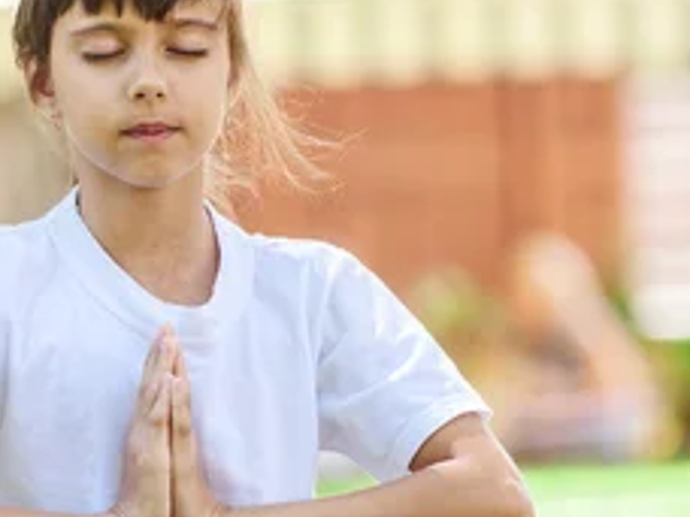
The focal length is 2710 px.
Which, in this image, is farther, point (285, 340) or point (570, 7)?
point (570, 7)

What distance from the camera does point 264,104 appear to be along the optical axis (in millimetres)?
4217

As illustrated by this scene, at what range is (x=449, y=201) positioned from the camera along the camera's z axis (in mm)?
16326

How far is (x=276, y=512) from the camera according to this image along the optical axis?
12.5 ft

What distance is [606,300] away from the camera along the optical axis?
15.9 meters

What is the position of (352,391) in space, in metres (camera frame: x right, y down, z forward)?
(0.01, 0.20, 4.08)

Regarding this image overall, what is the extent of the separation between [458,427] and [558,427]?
1069cm

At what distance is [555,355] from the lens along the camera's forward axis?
50.8ft

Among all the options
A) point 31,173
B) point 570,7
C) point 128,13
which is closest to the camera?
point 128,13

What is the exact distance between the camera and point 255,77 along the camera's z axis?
4.20 meters

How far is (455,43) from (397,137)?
9.40 ft

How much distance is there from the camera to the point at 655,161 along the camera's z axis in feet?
57.8

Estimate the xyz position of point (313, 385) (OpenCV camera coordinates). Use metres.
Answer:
(-0.05, 0.19, 4.04)

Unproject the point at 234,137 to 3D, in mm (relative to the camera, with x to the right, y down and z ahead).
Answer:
(-183, -200, 4495)

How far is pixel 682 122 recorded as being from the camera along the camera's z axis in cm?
1779

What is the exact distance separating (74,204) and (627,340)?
452 inches

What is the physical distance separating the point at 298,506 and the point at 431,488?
20 cm

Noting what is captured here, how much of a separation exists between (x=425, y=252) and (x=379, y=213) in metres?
0.36

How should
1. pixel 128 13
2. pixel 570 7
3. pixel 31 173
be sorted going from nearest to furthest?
pixel 128 13
pixel 570 7
pixel 31 173

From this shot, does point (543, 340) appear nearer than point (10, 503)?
No

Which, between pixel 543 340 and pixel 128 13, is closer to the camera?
pixel 128 13

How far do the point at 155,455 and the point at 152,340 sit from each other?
25cm

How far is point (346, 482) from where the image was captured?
1337 centimetres
